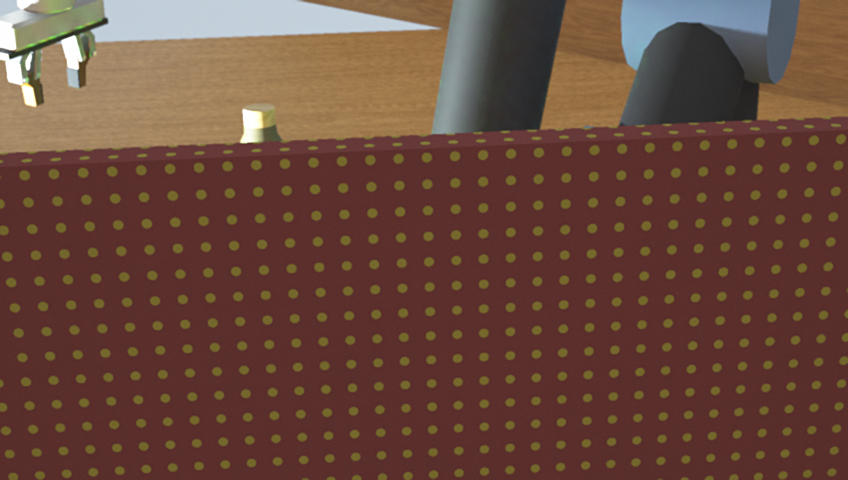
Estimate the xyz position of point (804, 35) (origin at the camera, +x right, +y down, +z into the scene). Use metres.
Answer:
(1.286, -0.691, 4.469)

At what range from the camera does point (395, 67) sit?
5.06 meters

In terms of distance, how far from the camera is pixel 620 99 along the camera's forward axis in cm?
458.4

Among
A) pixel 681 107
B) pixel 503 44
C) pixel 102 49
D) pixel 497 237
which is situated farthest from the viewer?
pixel 102 49

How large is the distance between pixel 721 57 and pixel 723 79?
0.57 inches

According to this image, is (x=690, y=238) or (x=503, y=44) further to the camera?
(x=503, y=44)

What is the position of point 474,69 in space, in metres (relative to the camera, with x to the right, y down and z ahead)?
(0.037, -0.125, 0.967)

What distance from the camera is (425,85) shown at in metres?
4.81

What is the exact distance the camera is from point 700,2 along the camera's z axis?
869 millimetres

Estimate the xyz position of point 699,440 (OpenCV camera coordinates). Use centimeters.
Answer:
(13.3, 9.6, 63.6)

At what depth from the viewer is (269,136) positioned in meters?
1.27

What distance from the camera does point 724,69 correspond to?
0.87 m

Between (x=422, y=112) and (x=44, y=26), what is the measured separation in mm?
3359

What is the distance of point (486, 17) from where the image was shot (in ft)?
3.11

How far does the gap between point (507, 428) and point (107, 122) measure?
4.02m

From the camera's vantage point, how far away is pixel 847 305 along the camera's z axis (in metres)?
0.61

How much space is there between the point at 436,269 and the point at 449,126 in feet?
1.36

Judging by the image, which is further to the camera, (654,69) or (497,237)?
(654,69)

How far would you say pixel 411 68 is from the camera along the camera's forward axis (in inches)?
198.57

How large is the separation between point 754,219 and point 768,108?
4002 millimetres

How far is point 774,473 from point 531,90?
0.41 m

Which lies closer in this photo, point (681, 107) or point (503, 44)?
point (681, 107)

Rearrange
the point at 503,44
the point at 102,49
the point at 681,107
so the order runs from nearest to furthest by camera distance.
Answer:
the point at 681,107 → the point at 503,44 → the point at 102,49
